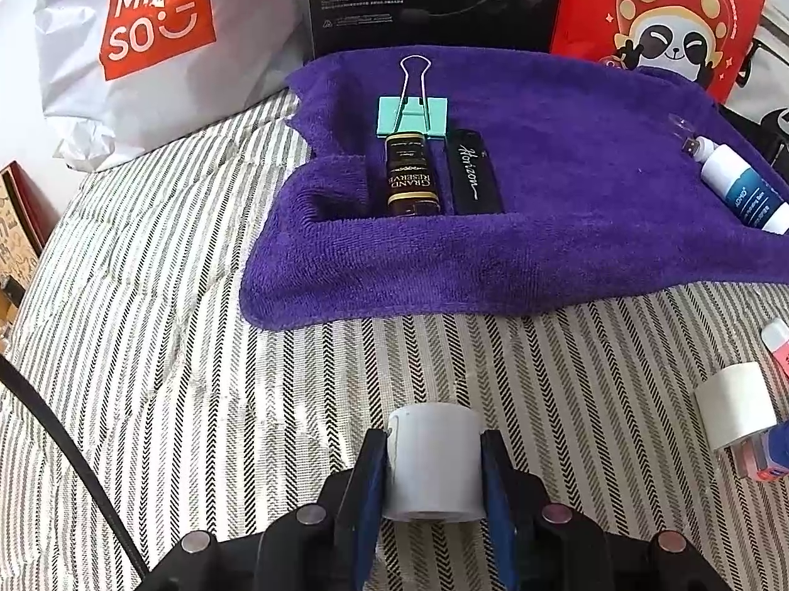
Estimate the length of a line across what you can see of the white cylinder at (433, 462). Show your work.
Actual size ≈ 2.6 cm
Edges: (389, 462), (480, 462)
Size in pixels = 480 − 389 = 91 px
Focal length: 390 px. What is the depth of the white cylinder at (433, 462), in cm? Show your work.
Depth = focal length × actual size / size in pixels = 390 × 2.6 / 91 = 11.1 cm
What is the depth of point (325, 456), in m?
0.125
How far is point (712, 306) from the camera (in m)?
0.162
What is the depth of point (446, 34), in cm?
24.7
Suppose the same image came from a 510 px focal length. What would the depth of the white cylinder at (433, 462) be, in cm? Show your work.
Depth = focal length × actual size / size in pixels = 510 × 2.6 / 91 = 14.6 cm
